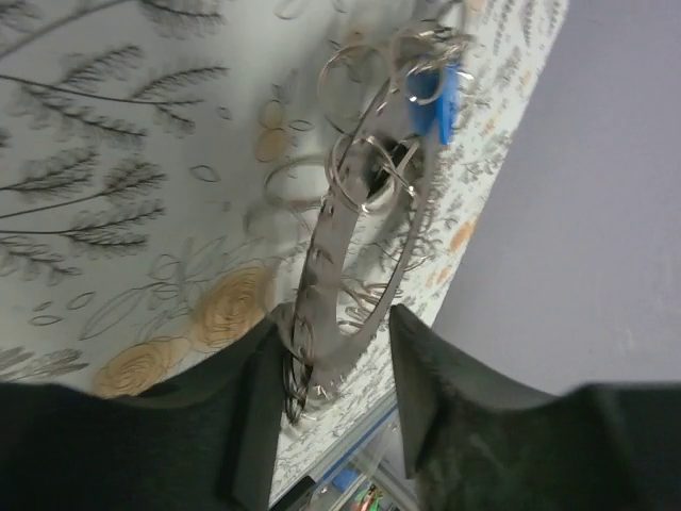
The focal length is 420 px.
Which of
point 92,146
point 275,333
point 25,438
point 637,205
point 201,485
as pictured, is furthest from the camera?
point 637,205

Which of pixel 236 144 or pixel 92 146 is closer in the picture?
pixel 92 146

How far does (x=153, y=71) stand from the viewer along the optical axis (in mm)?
93

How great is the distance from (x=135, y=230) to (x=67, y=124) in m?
0.032

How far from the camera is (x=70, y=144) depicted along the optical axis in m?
0.088

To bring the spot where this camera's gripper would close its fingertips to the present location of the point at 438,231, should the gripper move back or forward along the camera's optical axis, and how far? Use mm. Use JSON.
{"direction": "forward", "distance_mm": 143}

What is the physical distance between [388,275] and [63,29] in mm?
207

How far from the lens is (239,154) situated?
0.124 m

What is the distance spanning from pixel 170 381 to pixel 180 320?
2.57 inches

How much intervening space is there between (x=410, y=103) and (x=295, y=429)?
9.12 inches

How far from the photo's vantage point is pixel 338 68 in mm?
135

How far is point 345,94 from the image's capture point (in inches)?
5.68

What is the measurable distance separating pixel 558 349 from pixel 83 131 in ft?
1.400

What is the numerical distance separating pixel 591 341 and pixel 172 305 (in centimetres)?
37.6

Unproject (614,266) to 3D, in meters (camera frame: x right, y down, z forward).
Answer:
(0.223, 0.005, 0.340)

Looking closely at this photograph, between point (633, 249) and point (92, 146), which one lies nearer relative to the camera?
point (92, 146)

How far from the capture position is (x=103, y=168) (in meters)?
0.096

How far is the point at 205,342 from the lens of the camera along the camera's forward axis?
15.9 centimetres

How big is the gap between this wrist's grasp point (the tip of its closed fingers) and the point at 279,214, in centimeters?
4.2

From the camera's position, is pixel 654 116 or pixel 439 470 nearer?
pixel 439 470

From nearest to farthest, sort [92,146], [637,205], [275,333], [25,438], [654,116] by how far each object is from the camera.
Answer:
[25,438]
[92,146]
[275,333]
[654,116]
[637,205]

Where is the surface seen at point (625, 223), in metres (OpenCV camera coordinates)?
(0.220, -0.029, 0.322)

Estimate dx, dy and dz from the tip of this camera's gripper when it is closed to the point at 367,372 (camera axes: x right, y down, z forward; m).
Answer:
(0.020, 0.073, 0.191)

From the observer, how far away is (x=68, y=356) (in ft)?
0.378

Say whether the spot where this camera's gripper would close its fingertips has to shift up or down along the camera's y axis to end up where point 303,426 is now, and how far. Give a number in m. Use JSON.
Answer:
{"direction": "down", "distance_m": 0.100}

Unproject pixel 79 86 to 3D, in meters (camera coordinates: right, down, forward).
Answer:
(-0.054, -0.035, 0.083)

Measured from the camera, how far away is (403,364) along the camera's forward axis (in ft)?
0.364
